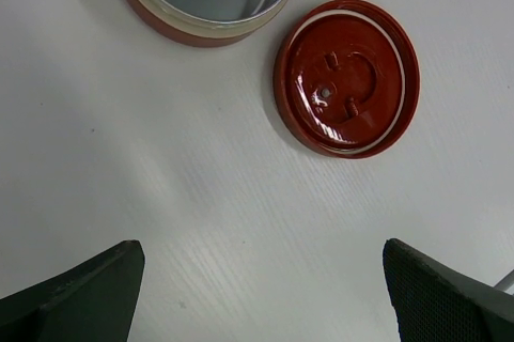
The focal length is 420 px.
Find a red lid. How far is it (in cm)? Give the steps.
Location: (347, 71)
Opposite edges: (295, 27), (401, 134)
Size in the image = √((401 - 295)² + (134 - 27)²) = 151 px
Actual size ≈ 11.5 cm
Depth = focal length · actual size / size in the image = 420 · 11.5 / 151 = 32.0 cm
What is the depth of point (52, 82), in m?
0.26
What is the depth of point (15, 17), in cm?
25.1
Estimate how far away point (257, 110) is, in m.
0.30
